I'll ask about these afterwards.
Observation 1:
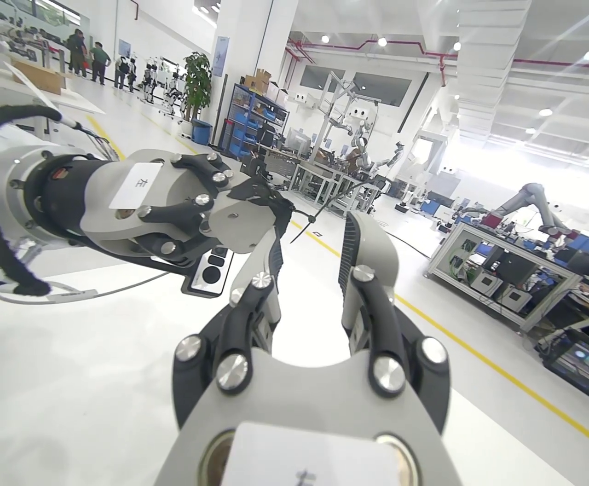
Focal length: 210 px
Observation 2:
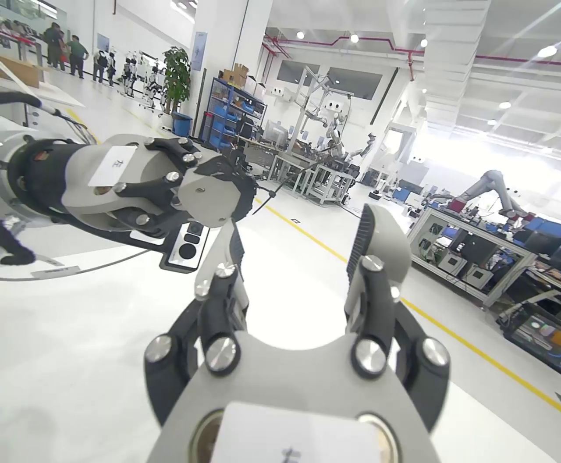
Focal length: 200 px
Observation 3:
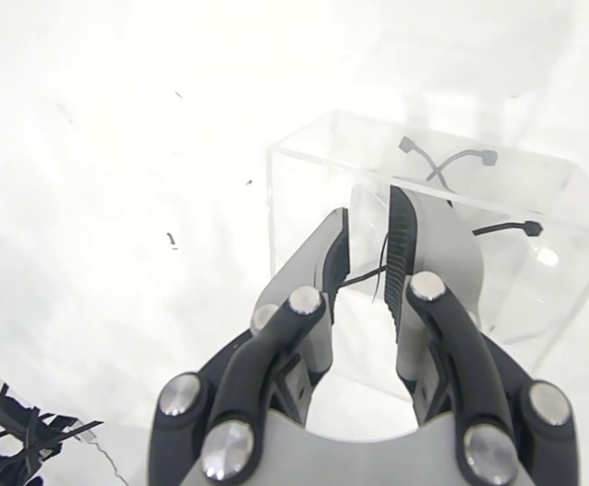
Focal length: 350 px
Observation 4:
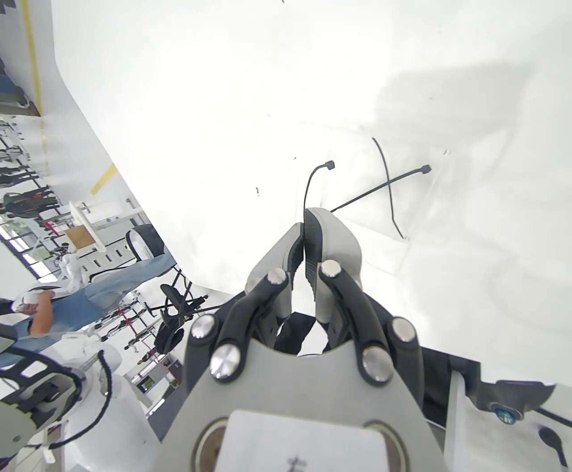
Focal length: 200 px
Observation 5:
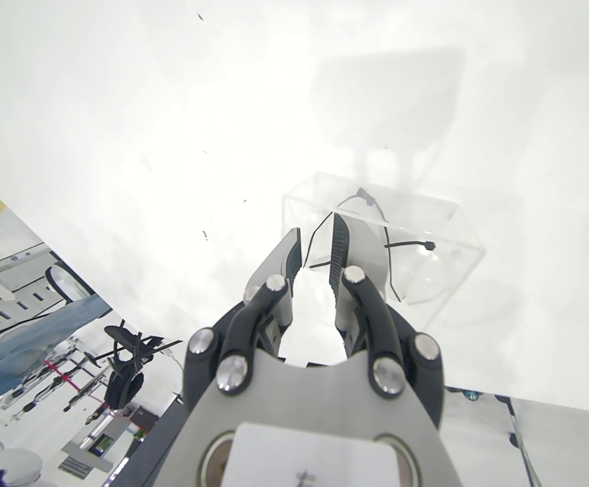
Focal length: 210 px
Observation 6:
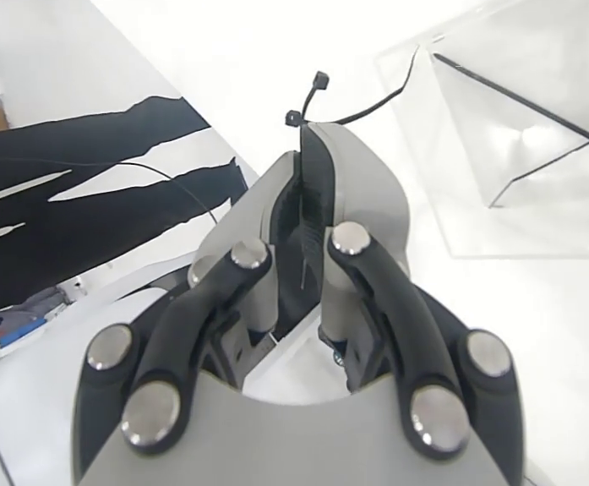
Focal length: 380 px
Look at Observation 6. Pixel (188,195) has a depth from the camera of 102 cm.
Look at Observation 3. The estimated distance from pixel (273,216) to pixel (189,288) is 10 cm.
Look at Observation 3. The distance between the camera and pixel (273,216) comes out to 17 cm.
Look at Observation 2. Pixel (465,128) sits 566 cm from the camera.
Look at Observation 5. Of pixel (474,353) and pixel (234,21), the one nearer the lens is pixel (234,21).
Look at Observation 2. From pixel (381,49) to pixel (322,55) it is 187 cm.
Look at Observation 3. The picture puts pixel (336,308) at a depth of 19 cm.
